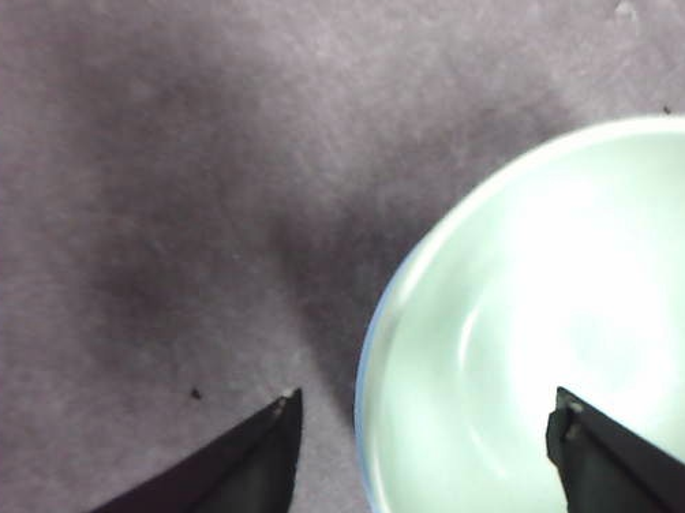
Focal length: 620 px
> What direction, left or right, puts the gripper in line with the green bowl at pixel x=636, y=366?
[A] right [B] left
[A] right
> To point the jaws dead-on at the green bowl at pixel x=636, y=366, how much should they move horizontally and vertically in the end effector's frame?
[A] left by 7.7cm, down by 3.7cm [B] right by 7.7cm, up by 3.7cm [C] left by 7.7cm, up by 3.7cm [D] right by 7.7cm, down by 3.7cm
[D] right by 7.7cm, down by 3.7cm
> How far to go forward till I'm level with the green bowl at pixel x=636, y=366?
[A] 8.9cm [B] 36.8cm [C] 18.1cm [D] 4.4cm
[A] 8.9cm
